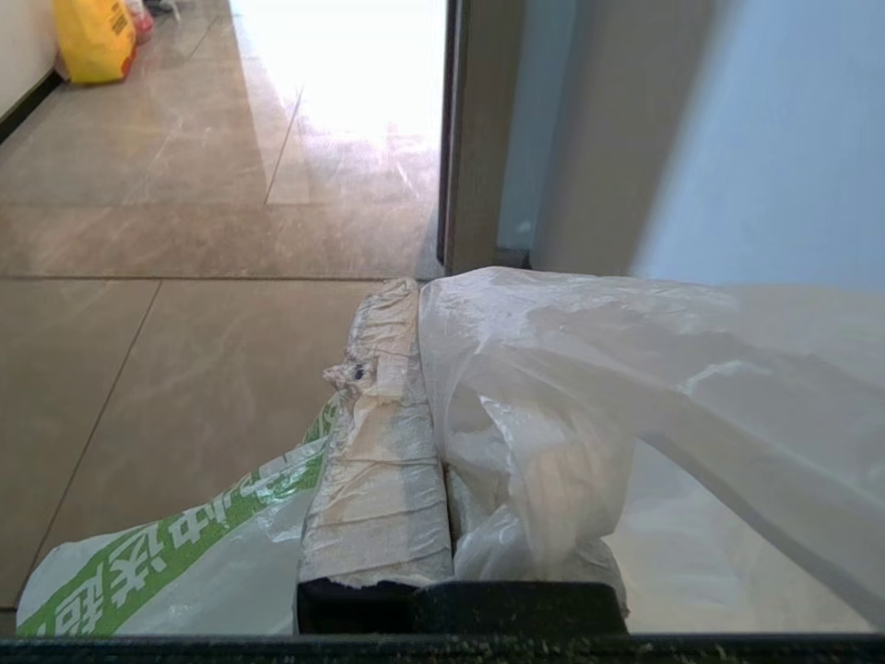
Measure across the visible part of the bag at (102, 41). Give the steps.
Physical span ≈ 22.1 cm
Endpoints: (58, 41), (135, 41)
Span in pixels = 135 - 58 = 77 px
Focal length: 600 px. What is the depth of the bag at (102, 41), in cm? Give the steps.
Depth = focal length × physical span / span in pixels = 600 × 22.1 / 77 = 172.2 cm
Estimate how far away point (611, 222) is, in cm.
64.9
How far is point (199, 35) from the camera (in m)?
2.050
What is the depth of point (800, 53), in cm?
34.0
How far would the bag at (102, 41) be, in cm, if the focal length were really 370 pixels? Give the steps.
Depth = focal length × physical span / span in pixels = 370 × 22.1 / 77 = 106.2 cm
